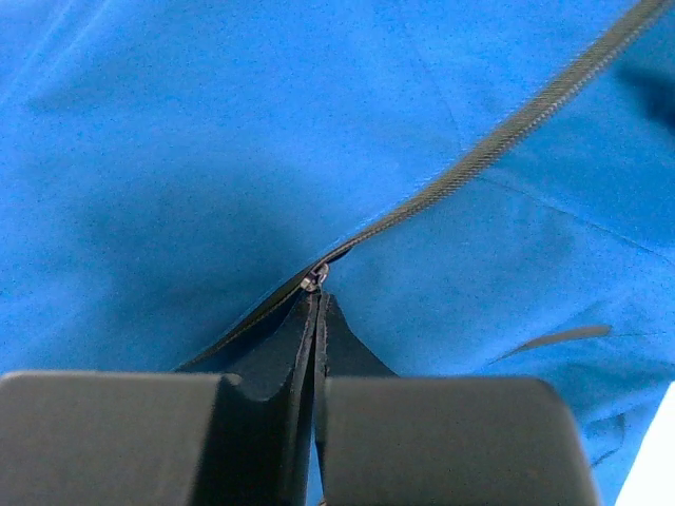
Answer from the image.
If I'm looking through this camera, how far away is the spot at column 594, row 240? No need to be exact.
0.16 m
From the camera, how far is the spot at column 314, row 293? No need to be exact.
0.15 m
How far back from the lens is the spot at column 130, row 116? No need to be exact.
0.15 m
